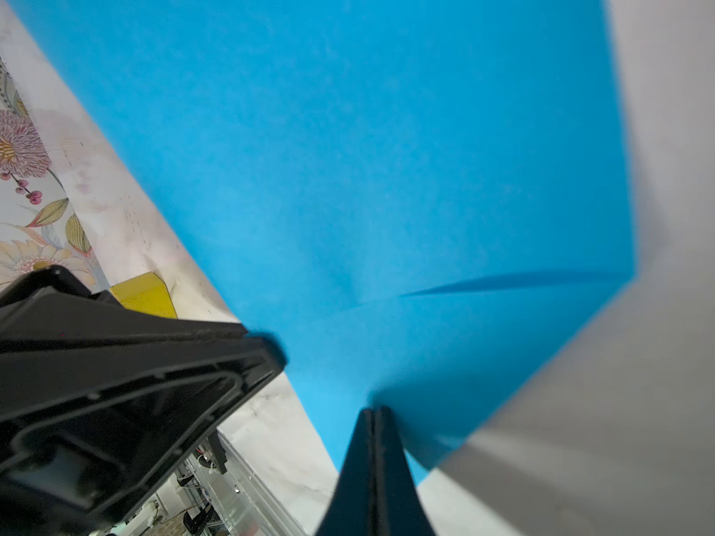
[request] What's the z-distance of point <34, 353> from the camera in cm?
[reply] 9.1 centimeters
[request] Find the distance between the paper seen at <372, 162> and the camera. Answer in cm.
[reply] 5.2 centimeters
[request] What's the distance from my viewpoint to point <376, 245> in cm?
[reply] 6.1 centimeters
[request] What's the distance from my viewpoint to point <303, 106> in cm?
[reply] 5.5 centimeters
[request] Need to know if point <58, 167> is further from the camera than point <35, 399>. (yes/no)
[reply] yes
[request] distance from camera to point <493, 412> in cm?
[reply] 6.7 centimeters
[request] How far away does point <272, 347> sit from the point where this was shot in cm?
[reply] 10.3 centimeters
